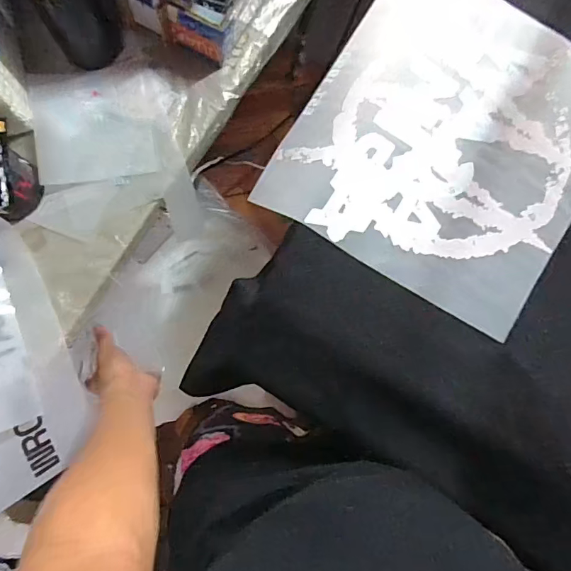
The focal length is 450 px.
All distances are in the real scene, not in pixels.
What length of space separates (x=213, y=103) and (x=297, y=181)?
0.212m

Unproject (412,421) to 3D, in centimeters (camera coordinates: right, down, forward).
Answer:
(11.8, 12.6, 43.8)

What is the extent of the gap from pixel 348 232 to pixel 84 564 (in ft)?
1.099

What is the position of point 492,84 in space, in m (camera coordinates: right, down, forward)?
(0.217, -0.213, 0.470)

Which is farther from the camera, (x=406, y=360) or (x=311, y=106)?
(x=311, y=106)

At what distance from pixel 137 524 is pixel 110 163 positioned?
16.05 inches

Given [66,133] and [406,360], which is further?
[66,133]

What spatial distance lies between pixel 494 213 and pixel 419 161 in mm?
90

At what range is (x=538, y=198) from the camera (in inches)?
18.25

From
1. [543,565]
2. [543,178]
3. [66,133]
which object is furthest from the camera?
[66,133]

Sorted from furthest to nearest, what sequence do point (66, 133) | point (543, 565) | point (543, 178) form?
point (66, 133) > point (543, 178) > point (543, 565)

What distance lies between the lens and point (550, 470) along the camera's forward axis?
436 mm

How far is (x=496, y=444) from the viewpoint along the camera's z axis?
0.434 metres

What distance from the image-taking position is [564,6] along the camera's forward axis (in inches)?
20.79

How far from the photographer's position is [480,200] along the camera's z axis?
1.508 ft

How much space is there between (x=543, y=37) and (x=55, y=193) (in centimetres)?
59.9

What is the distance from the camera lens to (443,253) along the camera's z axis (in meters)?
0.451

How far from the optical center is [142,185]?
1.799ft

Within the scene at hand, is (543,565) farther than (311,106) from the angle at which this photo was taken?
No

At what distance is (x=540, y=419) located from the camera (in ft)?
1.441

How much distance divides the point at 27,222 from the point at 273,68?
3.081 ft

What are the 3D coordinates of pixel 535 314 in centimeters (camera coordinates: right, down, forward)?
(24.1, 2.7, 45.2)

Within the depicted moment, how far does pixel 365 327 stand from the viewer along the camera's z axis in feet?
1.440
